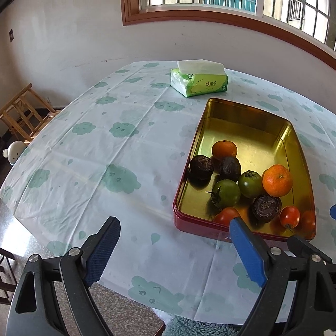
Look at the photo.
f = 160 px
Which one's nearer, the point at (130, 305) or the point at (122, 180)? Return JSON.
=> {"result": "point at (122, 180)"}
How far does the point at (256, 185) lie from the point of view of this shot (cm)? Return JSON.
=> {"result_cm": 17.7}
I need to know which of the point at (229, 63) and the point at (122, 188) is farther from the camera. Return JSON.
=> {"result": "point at (229, 63)"}
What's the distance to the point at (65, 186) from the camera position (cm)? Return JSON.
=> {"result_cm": 22.4}
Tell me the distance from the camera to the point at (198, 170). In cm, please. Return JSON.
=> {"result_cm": 20.5}
